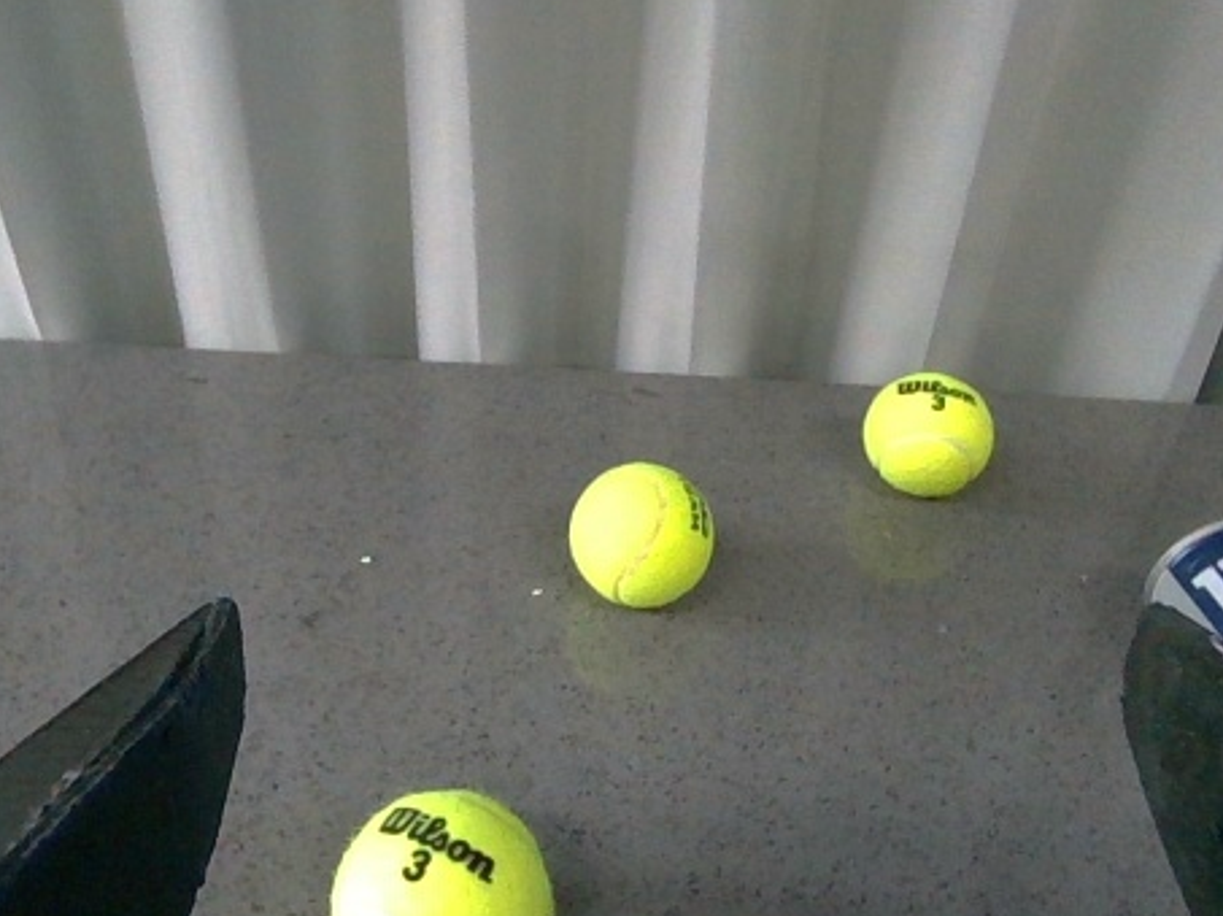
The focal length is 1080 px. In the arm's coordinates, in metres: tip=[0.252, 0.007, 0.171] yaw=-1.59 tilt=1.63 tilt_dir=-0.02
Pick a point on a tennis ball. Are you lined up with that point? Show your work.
Tennis ball: pixel (444, 893)
Where the gripper would land if lowered vertically: below the image
Offset right in the image ≈ -0.042 m
Offset up in the image ≈ 0.137 m
Image right, in the arm's axes = (cos(yaw), sin(yaw)) = (cos(-1.59), sin(-1.59)) = (-0.019, -1.000)
Image up, in the arm's axes = (-sin(yaw), cos(yaw)) = (1.000, -0.019)
Move = offset right * image right + offset up * image up = -0.042 * (-0.019, -1.000) + 0.137 * (1.000, -0.019) = (0.138, 0.039) m
Target = tip + move = (0.252, 0.007) + (0.138, 0.039) = (0.390, 0.046) m
Length of the move = sqrt(0.138^2 + 0.039^2) = 0.143 m
Lined up (within 0.02 m)? 0.143 >= 0.02, so no
